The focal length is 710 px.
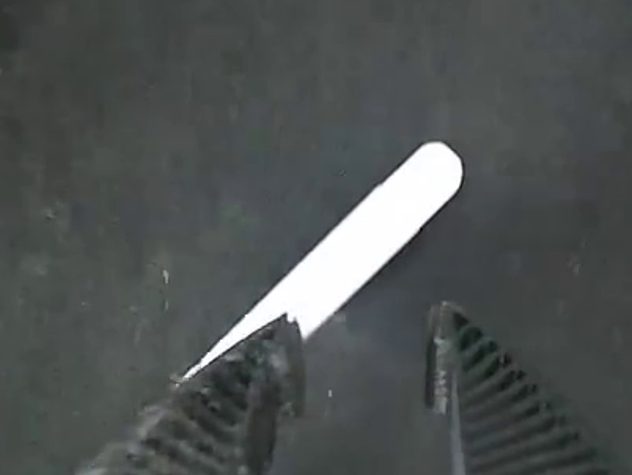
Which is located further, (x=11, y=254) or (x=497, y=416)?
(x=11, y=254)

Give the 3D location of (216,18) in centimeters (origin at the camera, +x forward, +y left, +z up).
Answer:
(15.6, 2.1, 4.7)

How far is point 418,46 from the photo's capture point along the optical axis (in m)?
0.16

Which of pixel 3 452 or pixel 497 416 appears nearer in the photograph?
pixel 497 416

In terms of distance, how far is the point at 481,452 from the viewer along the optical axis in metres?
0.10

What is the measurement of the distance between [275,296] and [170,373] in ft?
0.10

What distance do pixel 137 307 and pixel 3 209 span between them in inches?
1.37

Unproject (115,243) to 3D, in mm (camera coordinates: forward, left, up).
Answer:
(162, 44, -1)

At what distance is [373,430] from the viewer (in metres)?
0.18

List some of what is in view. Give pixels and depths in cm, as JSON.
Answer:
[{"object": "white stick", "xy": [363, 236], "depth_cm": 16.7}]

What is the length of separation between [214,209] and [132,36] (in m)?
0.04

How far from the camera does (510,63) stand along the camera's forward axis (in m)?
0.17

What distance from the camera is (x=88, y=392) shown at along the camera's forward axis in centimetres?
16.8

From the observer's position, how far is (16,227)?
15.8cm

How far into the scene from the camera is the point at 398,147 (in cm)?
16.6

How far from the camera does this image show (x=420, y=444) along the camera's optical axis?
18.0 centimetres

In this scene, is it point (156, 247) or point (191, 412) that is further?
point (156, 247)

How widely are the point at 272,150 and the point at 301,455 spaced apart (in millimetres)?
75
